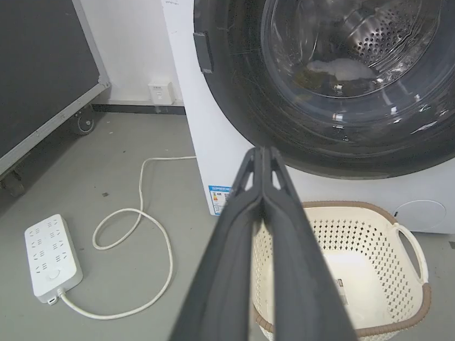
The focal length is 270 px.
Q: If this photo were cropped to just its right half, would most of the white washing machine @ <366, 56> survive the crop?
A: yes
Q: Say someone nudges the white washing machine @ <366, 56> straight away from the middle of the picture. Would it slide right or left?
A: right
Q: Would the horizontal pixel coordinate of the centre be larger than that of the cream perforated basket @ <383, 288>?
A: no
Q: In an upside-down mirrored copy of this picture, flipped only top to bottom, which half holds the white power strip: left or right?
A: left
